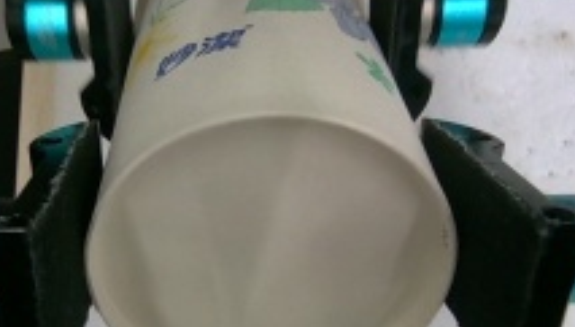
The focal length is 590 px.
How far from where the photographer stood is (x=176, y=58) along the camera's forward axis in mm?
86

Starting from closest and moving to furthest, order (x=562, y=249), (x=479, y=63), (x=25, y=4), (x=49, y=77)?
(x=562, y=249) → (x=25, y=4) → (x=49, y=77) → (x=479, y=63)

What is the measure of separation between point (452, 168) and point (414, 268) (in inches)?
0.68

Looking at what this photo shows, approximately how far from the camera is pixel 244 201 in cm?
7.6

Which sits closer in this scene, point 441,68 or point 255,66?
point 255,66

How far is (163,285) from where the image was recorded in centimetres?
8.2

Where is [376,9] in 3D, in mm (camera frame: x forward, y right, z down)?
(134, 19, -34)

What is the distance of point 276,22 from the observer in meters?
0.09

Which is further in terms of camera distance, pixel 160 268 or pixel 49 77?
pixel 49 77

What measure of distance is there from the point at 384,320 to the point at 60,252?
0.158 feet

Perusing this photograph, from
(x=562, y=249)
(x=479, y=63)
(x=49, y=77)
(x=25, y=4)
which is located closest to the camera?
(x=562, y=249)

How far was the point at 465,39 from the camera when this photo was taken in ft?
0.45

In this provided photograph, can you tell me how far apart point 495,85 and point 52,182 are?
20.9 centimetres

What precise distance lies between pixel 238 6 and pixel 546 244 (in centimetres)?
5.4

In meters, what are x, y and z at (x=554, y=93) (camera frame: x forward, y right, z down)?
(0.249, 0.105, -0.027)

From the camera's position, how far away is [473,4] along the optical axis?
0.427ft

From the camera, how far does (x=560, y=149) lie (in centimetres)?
23.7

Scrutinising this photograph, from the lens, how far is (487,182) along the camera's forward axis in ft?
0.28

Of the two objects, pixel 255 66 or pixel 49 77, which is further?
pixel 49 77

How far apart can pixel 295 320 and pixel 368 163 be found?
0.088 ft

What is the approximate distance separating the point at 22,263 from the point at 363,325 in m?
0.05

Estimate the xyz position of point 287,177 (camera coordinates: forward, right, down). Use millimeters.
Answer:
(76, 0, 2)

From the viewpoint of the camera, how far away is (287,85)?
7.6cm
